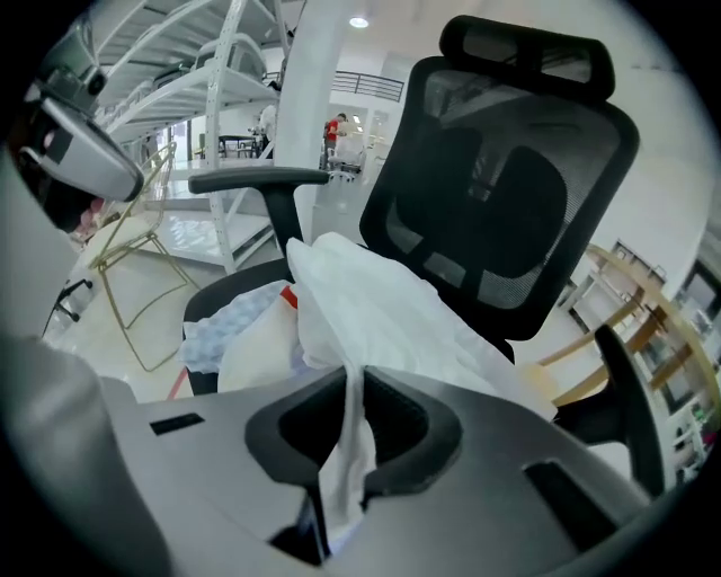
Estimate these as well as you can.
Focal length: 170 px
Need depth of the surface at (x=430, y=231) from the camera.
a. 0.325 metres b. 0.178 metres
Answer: a.
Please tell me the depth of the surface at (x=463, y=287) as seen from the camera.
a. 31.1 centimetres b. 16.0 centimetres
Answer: a.
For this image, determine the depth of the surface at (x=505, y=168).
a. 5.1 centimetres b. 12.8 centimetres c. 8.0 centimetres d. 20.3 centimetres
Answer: d.
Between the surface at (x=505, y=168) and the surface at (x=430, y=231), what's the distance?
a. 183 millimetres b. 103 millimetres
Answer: a.
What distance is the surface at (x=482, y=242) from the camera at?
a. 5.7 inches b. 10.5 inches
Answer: b.
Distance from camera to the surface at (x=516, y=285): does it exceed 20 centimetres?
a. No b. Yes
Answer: b.
